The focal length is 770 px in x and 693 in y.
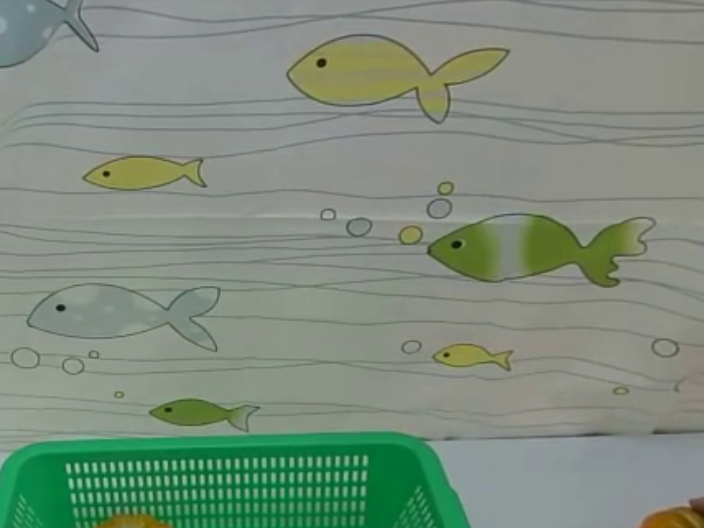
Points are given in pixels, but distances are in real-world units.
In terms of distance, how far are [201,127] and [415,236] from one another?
8.01 inches

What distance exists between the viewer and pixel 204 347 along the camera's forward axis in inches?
26.72

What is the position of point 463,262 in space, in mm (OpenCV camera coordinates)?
(86, 0, 683)

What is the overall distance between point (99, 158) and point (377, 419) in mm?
387

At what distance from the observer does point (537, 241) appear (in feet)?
2.27

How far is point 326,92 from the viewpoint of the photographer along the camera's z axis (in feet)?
1.90

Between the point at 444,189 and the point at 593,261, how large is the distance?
157mm

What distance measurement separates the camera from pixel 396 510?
2.141ft

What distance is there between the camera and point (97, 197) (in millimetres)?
573

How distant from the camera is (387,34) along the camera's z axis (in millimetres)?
570

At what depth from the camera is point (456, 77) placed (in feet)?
1.96

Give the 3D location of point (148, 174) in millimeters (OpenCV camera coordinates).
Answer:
(-152, -77, 576)

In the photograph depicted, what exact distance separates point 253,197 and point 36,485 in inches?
12.24

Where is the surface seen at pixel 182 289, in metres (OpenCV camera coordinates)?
(-0.141, 0.022, 0.643)

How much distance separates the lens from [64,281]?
609mm

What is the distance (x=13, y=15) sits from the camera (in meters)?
0.47
